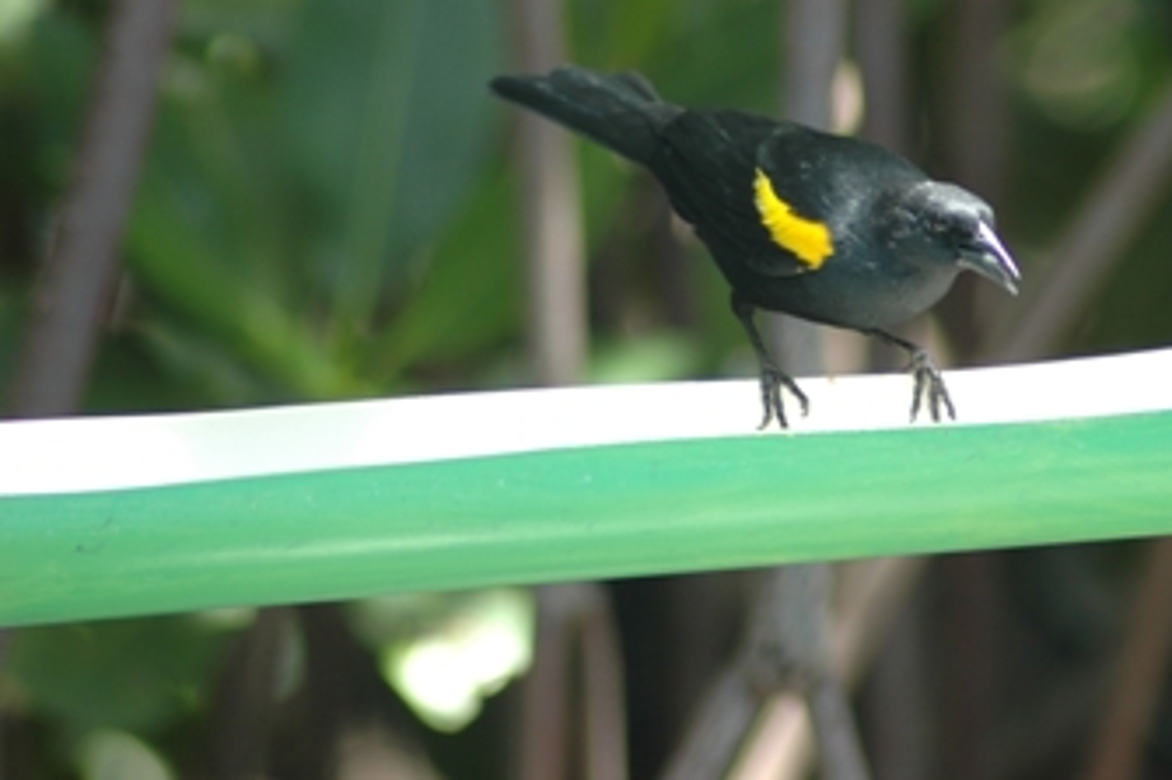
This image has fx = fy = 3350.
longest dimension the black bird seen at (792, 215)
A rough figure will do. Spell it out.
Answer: One hundred ninety millimetres.
